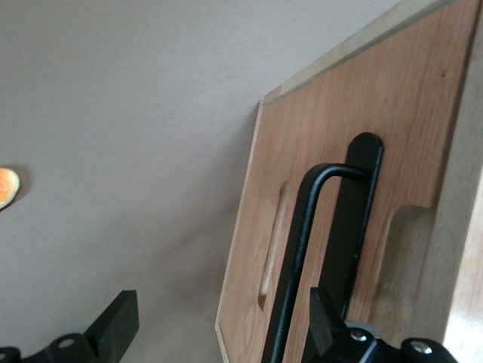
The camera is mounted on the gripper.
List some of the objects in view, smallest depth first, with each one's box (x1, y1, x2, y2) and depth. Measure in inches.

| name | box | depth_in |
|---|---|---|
| wooden cabinet | [216, 0, 483, 363] | 5.7 |
| orange and white object | [0, 168, 20, 209] | 13.0 |

